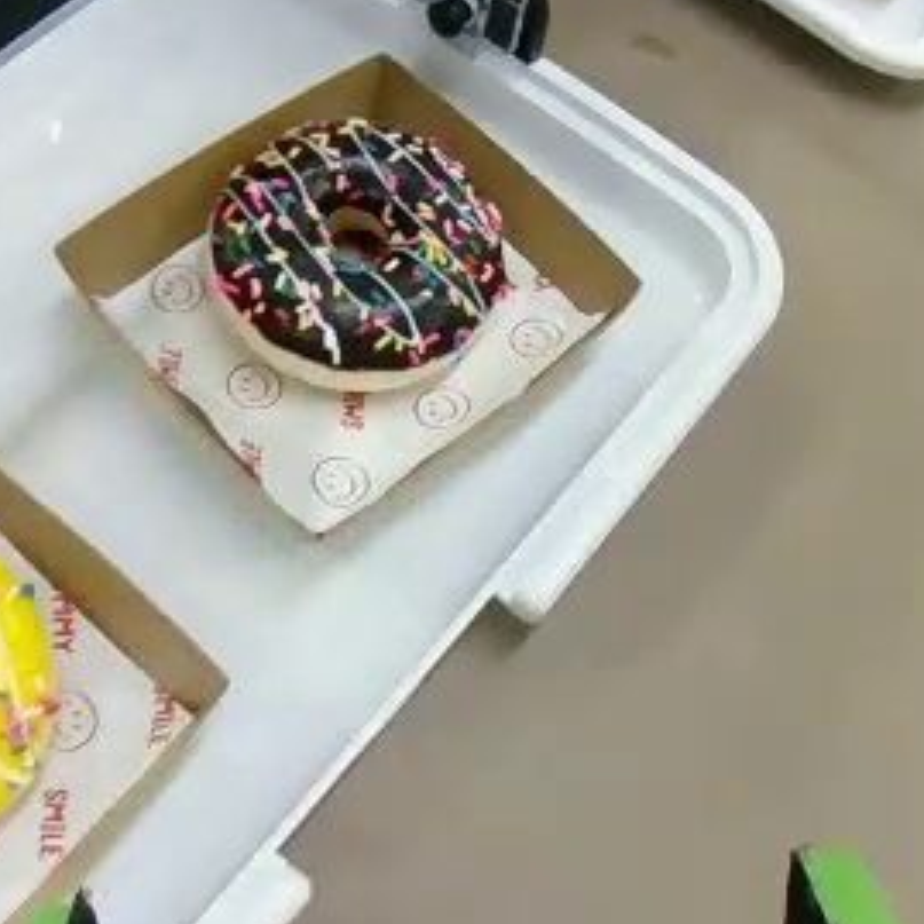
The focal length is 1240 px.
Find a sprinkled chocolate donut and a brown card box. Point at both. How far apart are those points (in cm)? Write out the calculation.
Sprinkled chocolate donut: at (362, 273), depth ≈ 37.0 cm
Brown card box: at (42, 537), depth ≈ 34.2 cm
Gap across the image ≈ 12.0 cm
Depth gap = 37.0 - 34.2 = 2.8 cm
Straight-line distance = √(gap across the image² + depth gap²) = √(12.0² + 2.8²) = 12.3 cm
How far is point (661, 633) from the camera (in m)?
0.388
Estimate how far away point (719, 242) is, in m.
0.419
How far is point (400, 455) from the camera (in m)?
0.383
